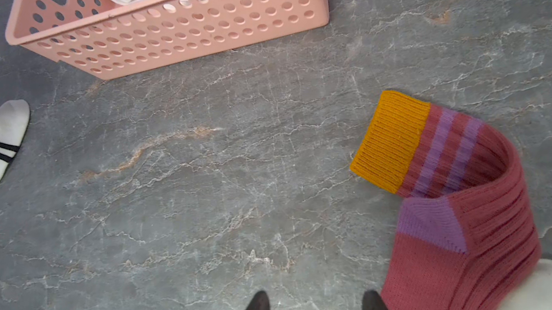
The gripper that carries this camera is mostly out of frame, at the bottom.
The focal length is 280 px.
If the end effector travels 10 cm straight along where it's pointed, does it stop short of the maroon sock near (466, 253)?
no

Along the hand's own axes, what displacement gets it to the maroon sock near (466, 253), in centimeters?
right by 10.0, down by 4.9 and forward by 7.3

